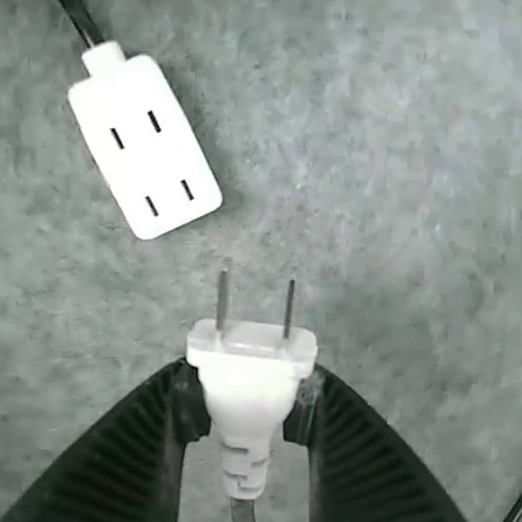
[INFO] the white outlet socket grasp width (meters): 0.030
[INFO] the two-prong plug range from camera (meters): 0.108
